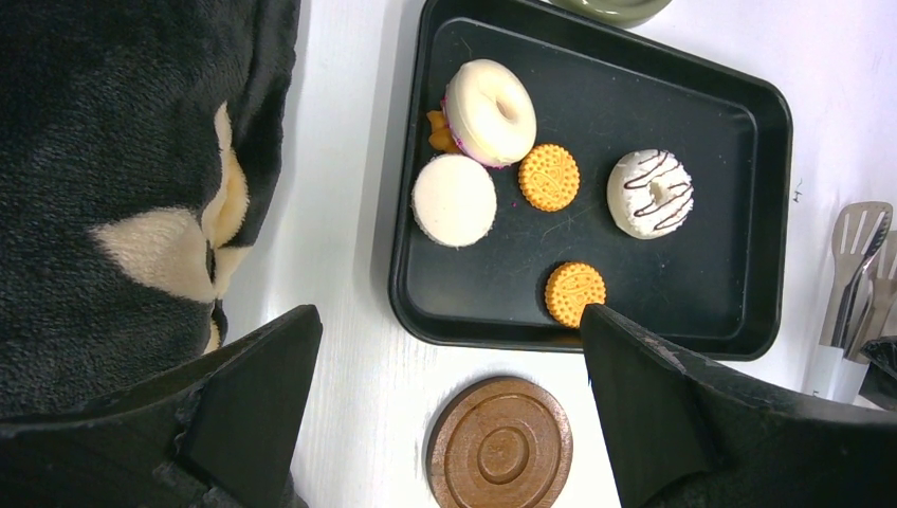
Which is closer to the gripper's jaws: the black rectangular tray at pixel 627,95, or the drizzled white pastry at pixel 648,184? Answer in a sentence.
The drizzled white pastry — that one's closer.
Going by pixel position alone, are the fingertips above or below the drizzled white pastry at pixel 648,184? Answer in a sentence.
In the shot, the fingertips are below the drizzled white pastry at pixel 648,184.
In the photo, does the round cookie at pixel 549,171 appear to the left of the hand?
No.
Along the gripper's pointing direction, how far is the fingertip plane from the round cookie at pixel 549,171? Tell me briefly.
Something like 0.175 meters.
